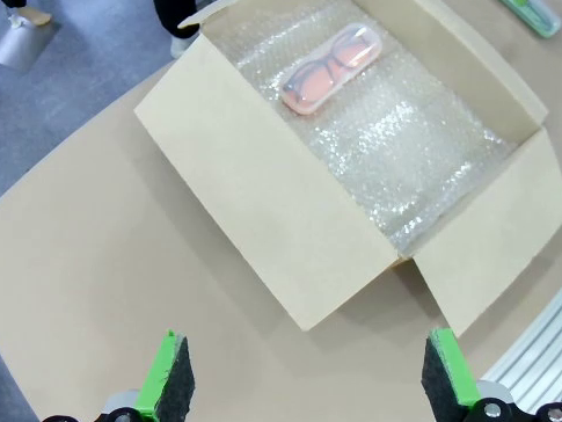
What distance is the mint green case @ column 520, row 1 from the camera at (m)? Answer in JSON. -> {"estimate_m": 0.563}
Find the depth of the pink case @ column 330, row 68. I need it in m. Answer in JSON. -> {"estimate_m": 0.529}
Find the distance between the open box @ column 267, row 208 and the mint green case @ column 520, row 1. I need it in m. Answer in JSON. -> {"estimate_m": 0.557}
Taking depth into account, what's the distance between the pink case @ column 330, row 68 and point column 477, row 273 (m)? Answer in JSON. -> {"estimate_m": 0.314}
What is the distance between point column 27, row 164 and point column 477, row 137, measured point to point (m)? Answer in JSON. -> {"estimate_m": 1.653}
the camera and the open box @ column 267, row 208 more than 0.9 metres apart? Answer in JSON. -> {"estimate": false}
